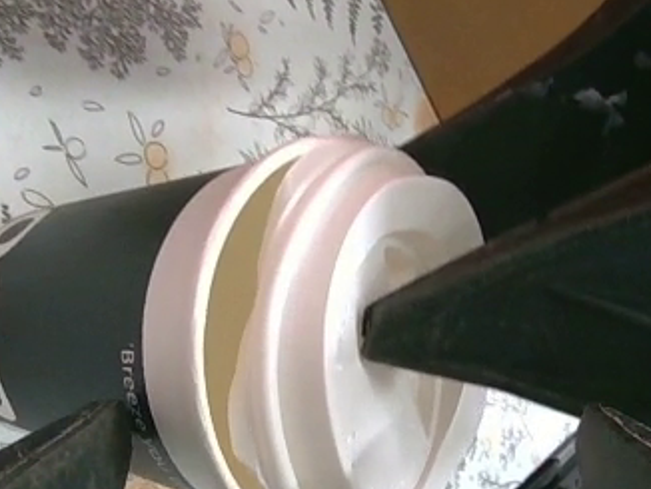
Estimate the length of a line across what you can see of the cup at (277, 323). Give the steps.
Real size ≈ 11.8 cm
Opposite edges: (44, 209), (478, 422)
Size in pixels = sqrt((478 - 44)^2 + (422 - 209)^2) = 483 px
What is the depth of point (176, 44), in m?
0.265
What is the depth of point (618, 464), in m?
0.127
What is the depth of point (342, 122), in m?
0.347
